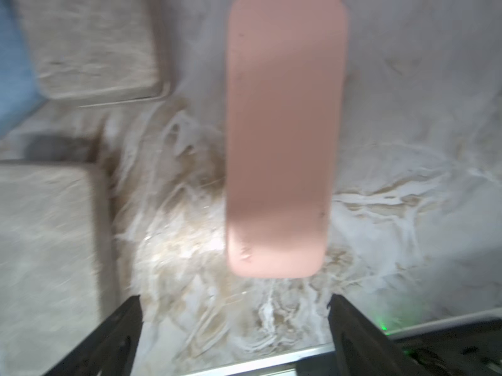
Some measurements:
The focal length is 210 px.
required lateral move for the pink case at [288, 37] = right
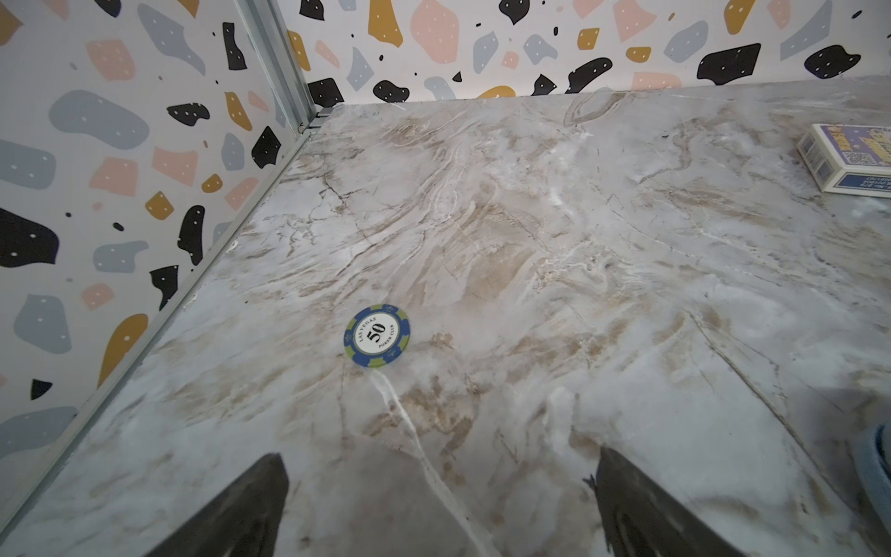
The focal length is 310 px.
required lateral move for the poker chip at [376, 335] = left
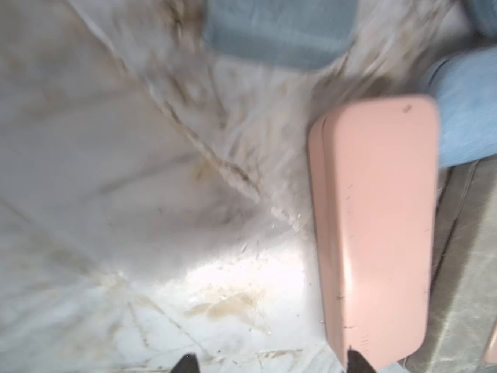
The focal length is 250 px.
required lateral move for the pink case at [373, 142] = right
